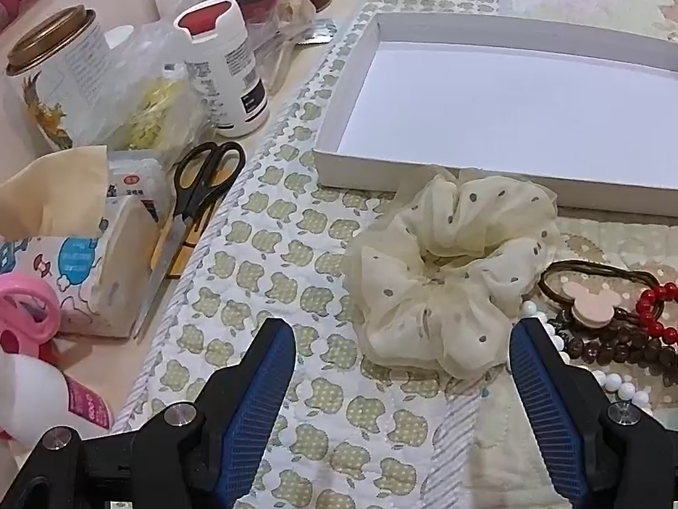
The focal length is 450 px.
<question>A crop window starts centred on the image; to move it farther from the cream dotted scrunchie at <446, 270>, should it slide left or right?</question>
<answer>left</answer>
<question>Should the camera swing right or left to carry the empty shallow white box at <533, 114> away from the centre of the view?</question>
<answer>left</answer>
